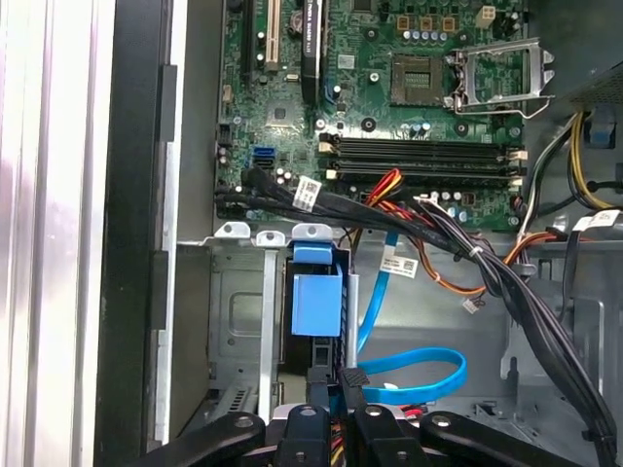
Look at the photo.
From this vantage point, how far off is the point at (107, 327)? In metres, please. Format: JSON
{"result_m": 0.148}

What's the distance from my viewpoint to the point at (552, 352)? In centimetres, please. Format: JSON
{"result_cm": 19.8}

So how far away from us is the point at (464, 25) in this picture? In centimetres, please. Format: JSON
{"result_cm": 31.1}

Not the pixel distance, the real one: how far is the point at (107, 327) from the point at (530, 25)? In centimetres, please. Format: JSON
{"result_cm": 37.4}

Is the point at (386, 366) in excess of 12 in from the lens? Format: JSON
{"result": false}

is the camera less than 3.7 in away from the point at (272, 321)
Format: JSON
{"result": false}

